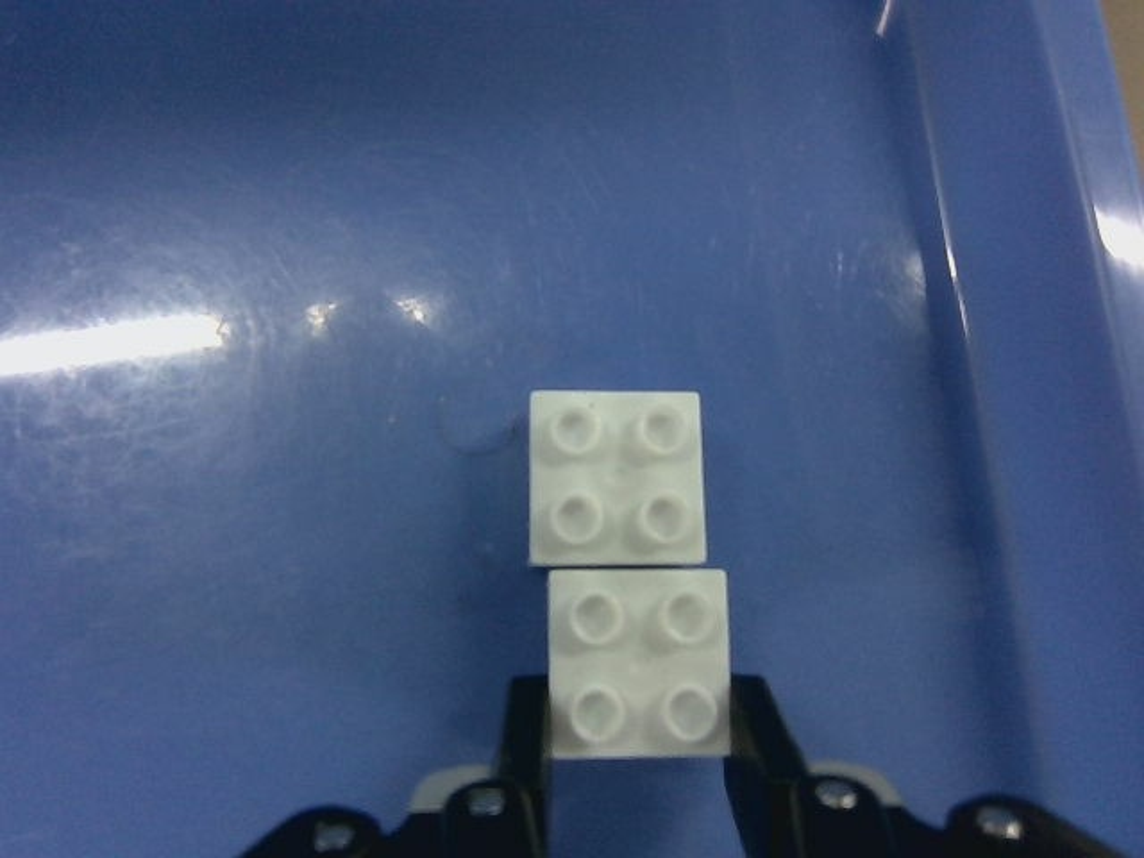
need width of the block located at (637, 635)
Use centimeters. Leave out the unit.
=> 3.1
